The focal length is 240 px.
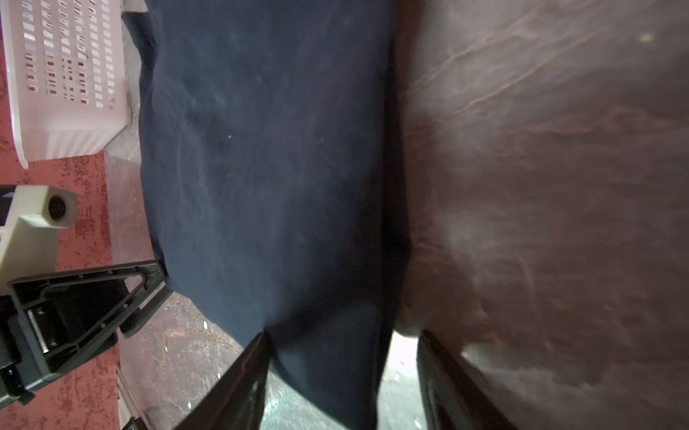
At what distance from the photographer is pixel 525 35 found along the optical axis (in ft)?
0.23

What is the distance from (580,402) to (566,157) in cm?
6.4

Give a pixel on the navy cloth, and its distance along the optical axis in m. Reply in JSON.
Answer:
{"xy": [268, 168], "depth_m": 0.099}

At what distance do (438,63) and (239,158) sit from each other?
8.9 cm

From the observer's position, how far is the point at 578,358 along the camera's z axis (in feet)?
0.22

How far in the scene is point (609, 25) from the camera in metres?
0.06

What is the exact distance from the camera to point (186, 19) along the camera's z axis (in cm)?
12.7

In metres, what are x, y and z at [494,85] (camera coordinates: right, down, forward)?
(0.049, -0.037, 0.076)

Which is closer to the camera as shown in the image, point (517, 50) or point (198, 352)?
point (517, 50)

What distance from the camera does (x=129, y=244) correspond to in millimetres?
429

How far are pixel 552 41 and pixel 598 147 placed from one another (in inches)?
1.19

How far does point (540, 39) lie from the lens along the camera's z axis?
0.07m

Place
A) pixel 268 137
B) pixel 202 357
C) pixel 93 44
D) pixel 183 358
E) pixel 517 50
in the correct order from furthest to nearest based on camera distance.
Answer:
pixel 93 44 > pixel 183 358 > pixel 202 357 > pixel 268 137 > pixel 517 50

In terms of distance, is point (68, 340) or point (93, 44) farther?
point (93, 44)

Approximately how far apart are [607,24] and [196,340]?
331mm

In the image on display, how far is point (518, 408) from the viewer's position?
0.08m

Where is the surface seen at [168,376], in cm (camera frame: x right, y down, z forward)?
(-22.9, 20.7, 32.0)

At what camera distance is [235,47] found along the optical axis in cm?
10.6

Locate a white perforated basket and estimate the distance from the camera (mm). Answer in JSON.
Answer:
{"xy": [67, 74], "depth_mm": 295}
